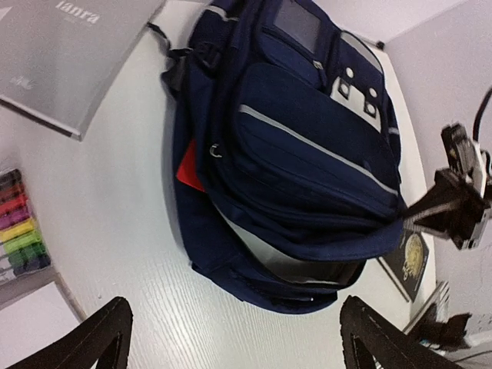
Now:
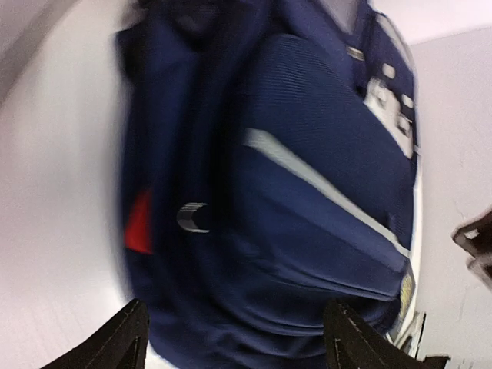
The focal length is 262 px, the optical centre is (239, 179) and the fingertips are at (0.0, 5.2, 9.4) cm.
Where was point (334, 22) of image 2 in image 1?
[299, 48]
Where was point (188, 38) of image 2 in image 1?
[208, 71]
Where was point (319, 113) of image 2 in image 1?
[286, 98]
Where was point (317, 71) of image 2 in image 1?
[283, 78]
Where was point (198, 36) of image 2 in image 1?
[213, 70]
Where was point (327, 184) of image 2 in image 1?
[297, 134]
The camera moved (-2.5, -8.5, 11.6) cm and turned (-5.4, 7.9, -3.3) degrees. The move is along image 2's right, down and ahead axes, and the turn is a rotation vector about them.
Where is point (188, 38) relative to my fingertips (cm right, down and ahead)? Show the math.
Match in image 1: (208, 71)
Lens distortion: too large to triangulate
Depth ≈ 14.1 cm
Right of the camera ≈ -3.1 cm
Down from the camera ≈ -8.6 cm
From the fingertips = (right, down, depth) − fingertips = (-3.1, -8.6, 14.1) − (0.0, 5.2, 9.4) = (-3.1, -13.8, 4.7) cm
Between the fingers? no
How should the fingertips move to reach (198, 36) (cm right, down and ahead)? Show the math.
Match in image 1: (213, 70)
Lens distortion: too large to triangulate
Depth ≈ 14.2 cm
Right of the camera ≈ -2.5 cm
Down from the camera ≈ -8.7 cm
From the fingertips = (right, down, depth) − fingertips = (-2.5, -8.7, 14.2) − (0.0, 5.2, 9.4) = (-2.5, -13.9, 4.8) cm
Between the fingers? no
